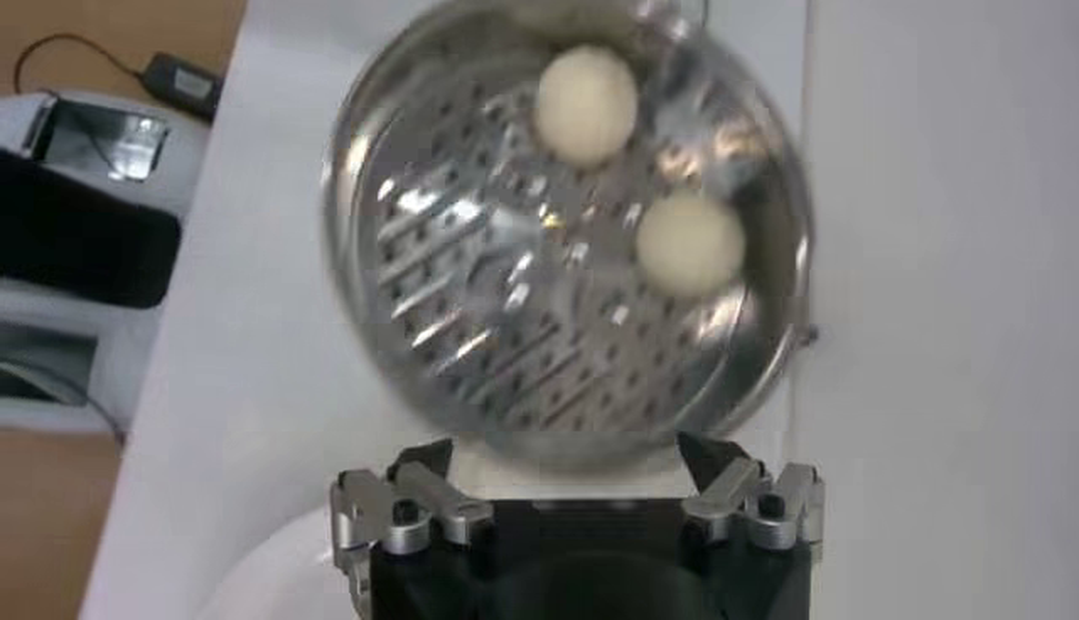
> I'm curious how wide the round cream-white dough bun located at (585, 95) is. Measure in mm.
About 69 mm.
